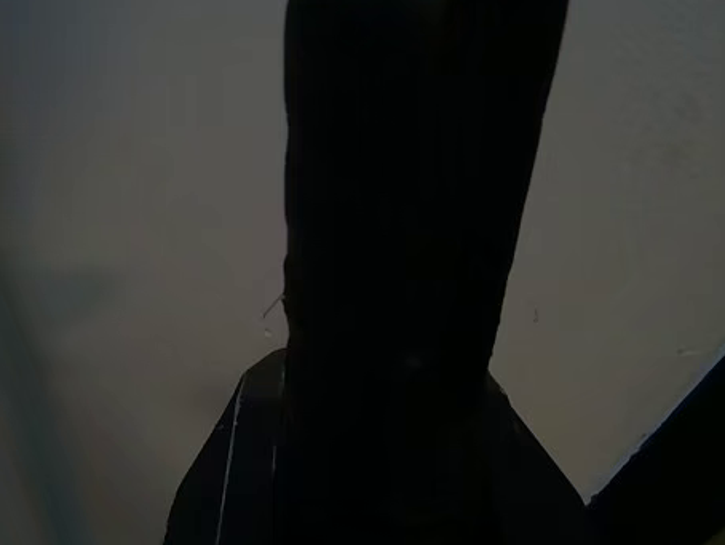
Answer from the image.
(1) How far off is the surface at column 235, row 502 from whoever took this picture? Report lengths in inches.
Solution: Its depth is about 2.7 inches.
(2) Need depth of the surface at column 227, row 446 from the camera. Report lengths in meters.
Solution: Roughly 0.076 meters.
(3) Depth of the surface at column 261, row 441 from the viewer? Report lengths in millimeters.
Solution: Maybe 75 millimeters.
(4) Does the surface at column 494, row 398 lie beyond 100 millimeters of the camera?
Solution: nope
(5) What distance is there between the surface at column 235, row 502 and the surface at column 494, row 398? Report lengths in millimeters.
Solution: I'd say 35 millimeters.
